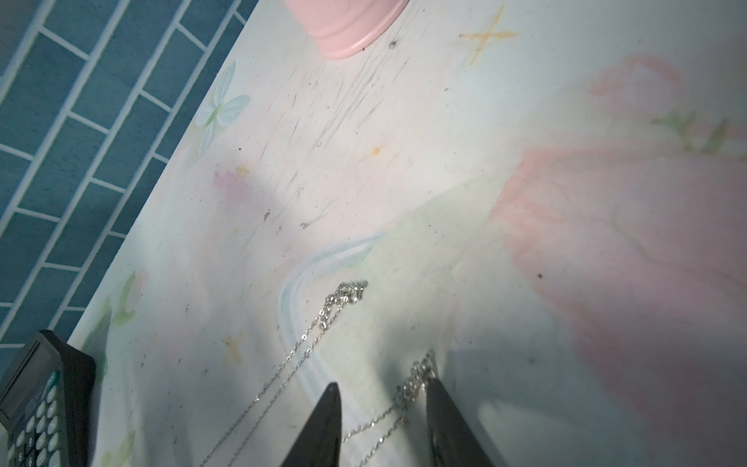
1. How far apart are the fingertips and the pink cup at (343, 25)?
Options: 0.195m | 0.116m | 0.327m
0.195m
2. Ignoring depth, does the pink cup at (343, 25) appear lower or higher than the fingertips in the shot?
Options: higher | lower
higher
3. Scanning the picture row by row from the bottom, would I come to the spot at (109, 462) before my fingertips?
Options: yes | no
yes
